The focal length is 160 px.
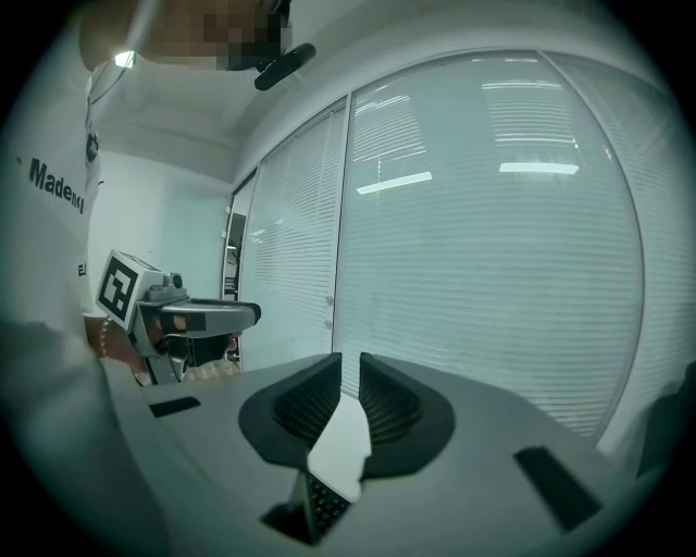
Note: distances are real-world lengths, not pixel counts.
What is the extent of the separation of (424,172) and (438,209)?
5.62 inches

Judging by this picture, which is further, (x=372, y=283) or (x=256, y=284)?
(x=256, y=284)

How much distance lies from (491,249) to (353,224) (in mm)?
473

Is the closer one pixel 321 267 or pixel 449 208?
pixel 449 208

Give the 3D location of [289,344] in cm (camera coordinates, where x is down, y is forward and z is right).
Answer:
(36.7, 81.7, -31.6)

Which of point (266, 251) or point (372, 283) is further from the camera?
point (266, 251)

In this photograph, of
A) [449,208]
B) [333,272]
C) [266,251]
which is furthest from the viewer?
[266,251]

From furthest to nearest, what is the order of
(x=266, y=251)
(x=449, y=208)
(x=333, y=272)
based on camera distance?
(x=266, y=251) > (x=333, y=272) > (x=449, y=208)

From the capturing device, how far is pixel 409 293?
1.639 feet

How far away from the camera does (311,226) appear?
77.4 cm

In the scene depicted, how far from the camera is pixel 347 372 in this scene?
0.602 metres

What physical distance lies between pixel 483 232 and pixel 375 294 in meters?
0.387

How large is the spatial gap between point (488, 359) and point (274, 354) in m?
1.046

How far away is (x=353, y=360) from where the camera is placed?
59.2cm

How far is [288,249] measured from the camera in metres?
0.875

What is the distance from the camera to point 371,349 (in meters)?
0.557

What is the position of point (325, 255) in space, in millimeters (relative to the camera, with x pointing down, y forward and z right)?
(-91, 709, -101)

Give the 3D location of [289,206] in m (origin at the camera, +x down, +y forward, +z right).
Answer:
(-0.414, 0.900, -0.349)

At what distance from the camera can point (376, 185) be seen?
57.5 cm

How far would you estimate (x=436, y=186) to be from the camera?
444 millimetres

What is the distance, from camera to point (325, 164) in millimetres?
744

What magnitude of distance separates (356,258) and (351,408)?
21.49 inches
